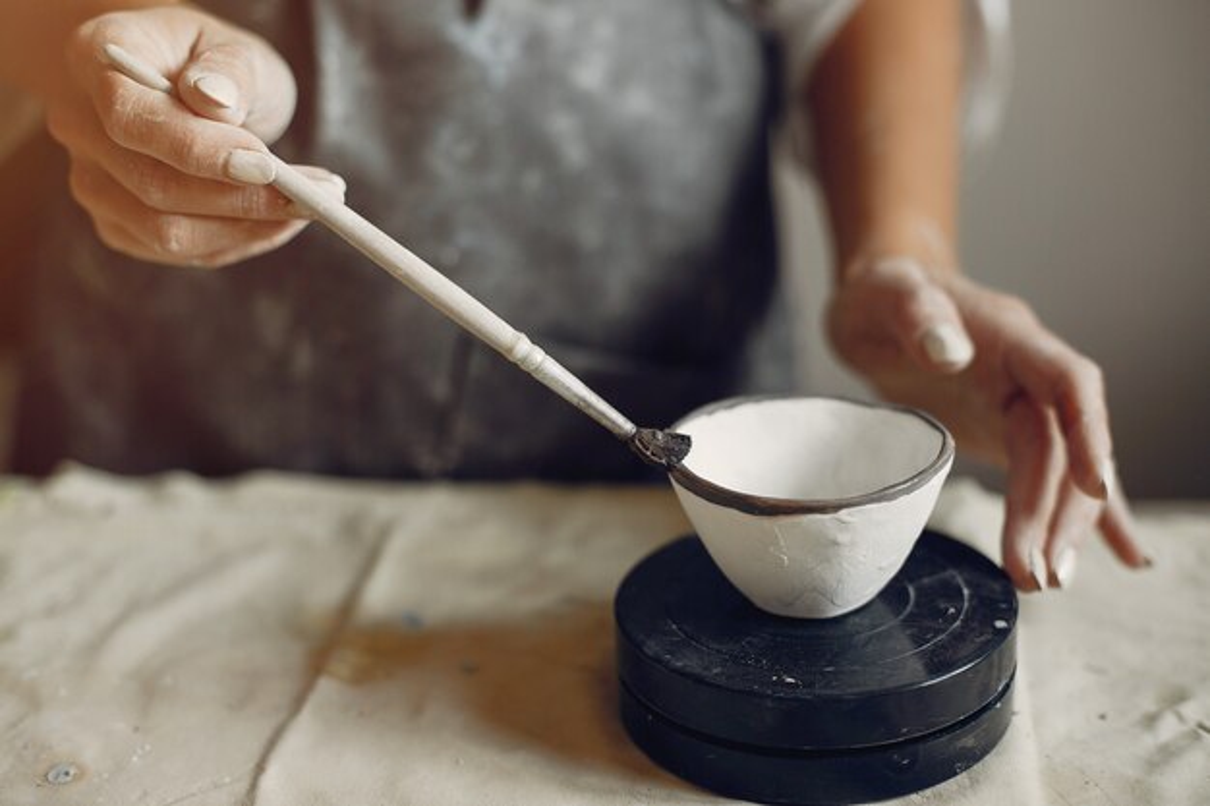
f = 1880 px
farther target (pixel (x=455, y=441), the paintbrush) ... pixel (x=455, y=441)
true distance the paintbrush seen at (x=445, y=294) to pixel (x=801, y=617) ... 14.9 centimetres
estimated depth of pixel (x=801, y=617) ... 58.7 centimetres
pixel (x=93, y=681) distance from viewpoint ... 63.8 centimetres
